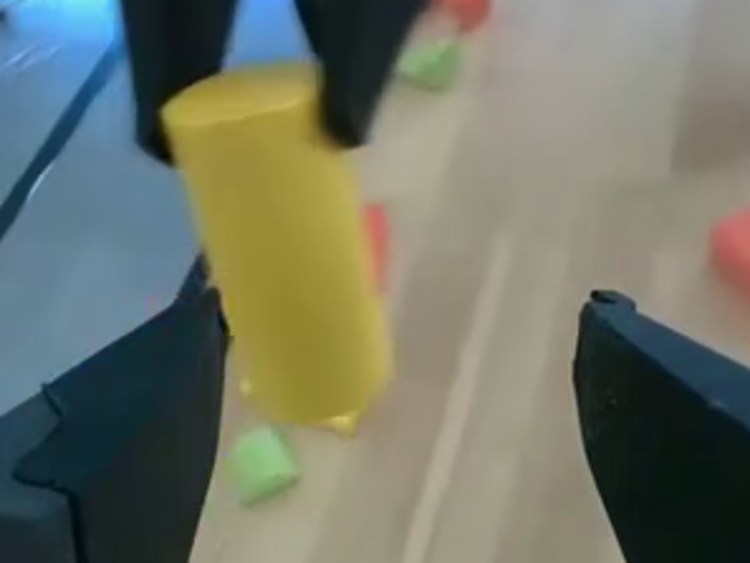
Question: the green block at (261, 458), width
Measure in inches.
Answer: 1.4

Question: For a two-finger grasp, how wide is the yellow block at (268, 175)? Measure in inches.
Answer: 1.1

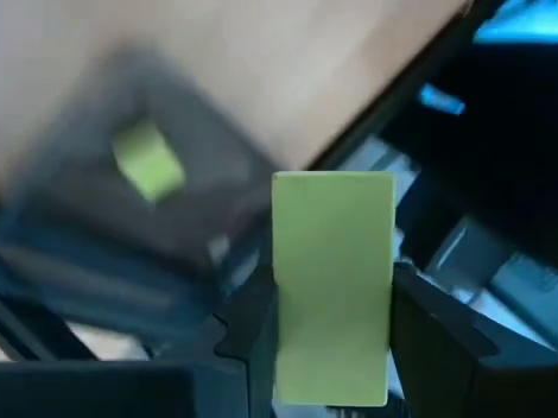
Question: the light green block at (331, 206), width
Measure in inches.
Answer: 1.0

